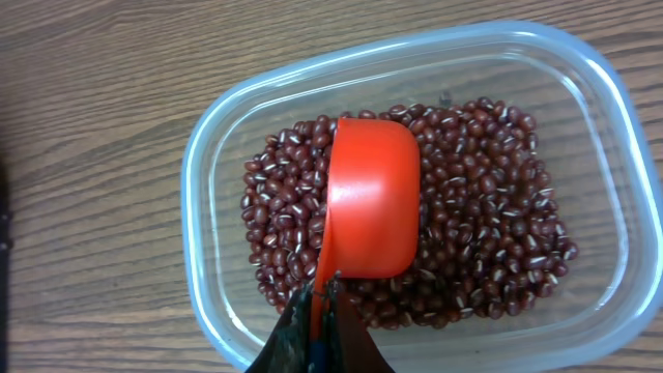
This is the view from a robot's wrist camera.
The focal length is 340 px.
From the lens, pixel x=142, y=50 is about 9 in away.
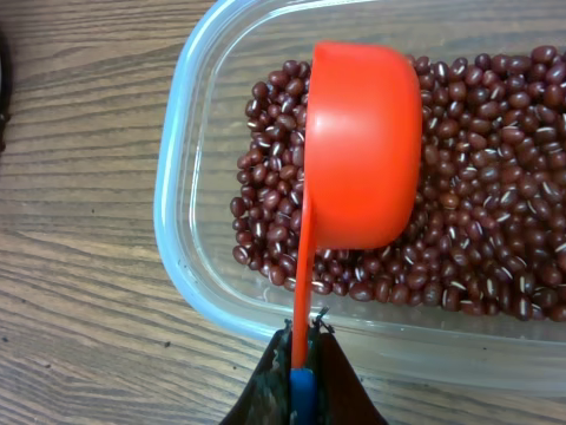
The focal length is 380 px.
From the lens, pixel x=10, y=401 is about 9 in away.
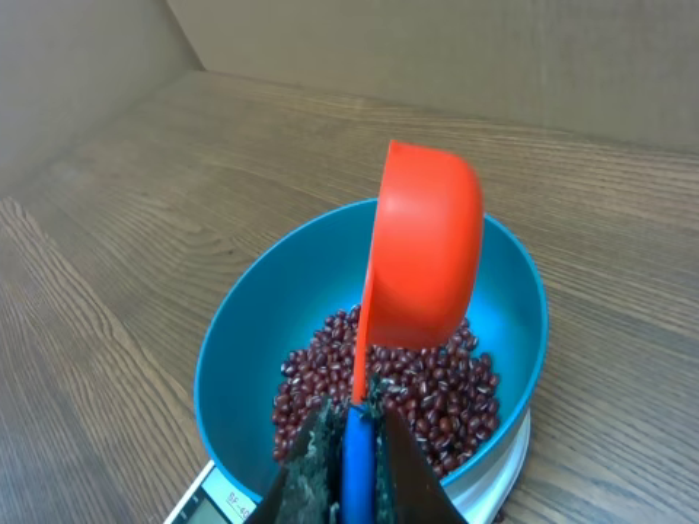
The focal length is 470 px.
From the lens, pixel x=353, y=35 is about 21 in away.
